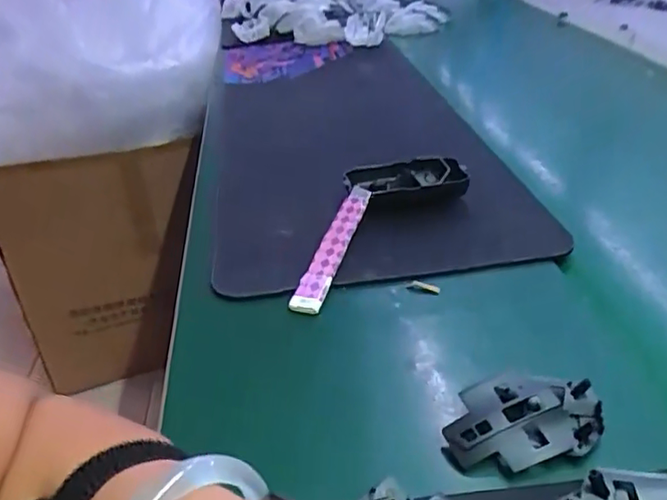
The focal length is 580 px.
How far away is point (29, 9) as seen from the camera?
891 mm

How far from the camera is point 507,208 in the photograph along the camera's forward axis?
19.81 inches

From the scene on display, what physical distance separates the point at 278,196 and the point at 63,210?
40.9 cm

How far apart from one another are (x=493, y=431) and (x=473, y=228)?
240 millimetres

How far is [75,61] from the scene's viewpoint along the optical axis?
2.722ft

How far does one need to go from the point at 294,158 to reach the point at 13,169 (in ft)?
1.62

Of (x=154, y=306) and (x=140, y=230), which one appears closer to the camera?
(x=140, y=230)

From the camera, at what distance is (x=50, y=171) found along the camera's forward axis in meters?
1.01

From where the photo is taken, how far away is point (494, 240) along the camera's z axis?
51.2 cm

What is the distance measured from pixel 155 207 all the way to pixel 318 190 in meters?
0.32

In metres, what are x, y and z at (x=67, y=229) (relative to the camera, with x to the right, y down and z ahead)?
(-0.508, -0.038, 1.117)

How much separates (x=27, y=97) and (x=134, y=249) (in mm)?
352

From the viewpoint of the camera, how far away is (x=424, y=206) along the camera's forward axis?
508mm

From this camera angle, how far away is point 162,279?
1186 millimetres

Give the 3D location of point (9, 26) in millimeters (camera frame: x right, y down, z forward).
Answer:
(-486, -336, 876)

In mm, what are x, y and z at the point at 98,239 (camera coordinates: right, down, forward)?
(-452, -20, 1125)

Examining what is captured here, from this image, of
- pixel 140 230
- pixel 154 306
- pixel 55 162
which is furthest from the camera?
pixel 154 306

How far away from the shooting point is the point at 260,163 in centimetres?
111.5

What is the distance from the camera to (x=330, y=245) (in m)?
0.45

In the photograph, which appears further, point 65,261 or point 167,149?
point 65,261

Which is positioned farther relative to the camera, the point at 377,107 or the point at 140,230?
the point at 140,230

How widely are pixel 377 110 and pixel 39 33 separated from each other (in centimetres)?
52.5

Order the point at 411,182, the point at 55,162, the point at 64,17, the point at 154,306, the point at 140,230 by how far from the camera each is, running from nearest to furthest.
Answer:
the point at 411,182 < the point at 64,17 < the point at 55,162 < the point at 140,230 < the point at 154,306
